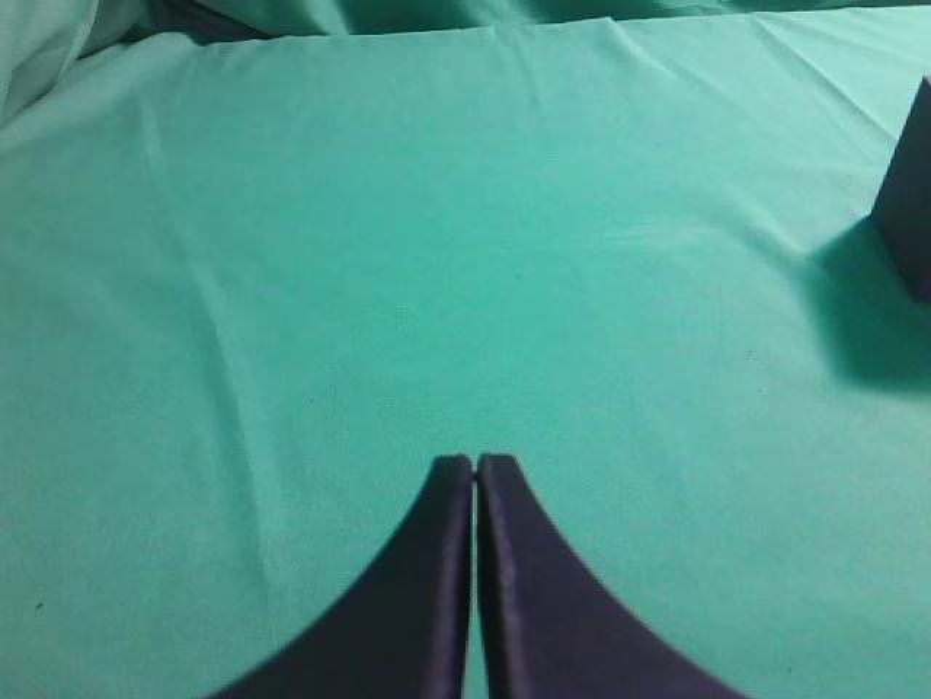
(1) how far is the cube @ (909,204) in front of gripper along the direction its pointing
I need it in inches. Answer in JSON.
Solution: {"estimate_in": 9.9}
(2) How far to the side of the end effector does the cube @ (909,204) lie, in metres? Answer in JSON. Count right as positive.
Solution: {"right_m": 0.213}
